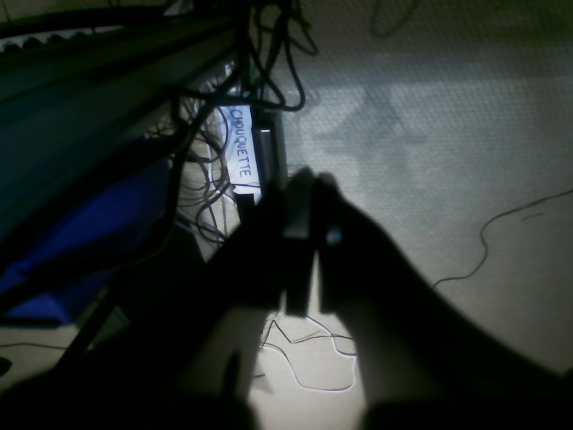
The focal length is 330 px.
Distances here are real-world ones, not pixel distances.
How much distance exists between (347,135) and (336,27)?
0.599 feet

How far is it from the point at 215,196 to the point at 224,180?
0.158 ft

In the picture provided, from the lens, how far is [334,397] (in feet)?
3.507

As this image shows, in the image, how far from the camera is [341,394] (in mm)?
1058

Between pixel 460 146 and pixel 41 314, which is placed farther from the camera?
pixel 460 146

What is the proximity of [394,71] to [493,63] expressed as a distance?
0.167 metres

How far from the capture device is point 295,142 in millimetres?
642

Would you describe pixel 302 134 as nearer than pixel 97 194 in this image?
No

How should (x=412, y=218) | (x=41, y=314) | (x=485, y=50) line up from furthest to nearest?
(x=412, y=218)
(x=485, y=50)
(x=41, y=314)

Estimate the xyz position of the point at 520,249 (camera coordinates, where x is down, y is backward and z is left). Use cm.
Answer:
(7.9, -71.5, -53.7)

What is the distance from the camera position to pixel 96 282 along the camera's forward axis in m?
0.168

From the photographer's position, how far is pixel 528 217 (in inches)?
26.53

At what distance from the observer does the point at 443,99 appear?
0.575m

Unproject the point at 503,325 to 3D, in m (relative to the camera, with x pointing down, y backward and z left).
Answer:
(0.297, -0.838, -0.582)

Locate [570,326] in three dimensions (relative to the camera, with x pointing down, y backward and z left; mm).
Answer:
(299, -819, -759)

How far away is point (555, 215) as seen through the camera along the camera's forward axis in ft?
2.183

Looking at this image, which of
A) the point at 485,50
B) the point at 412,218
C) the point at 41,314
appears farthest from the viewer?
the point at 412,218

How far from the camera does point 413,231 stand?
720 millimetres

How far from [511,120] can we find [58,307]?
706 millimetres

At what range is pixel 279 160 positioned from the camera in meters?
0.671

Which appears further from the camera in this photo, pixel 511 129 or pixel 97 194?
pixel 511 129

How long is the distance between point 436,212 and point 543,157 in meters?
0.224

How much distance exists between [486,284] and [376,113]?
0.515 meters
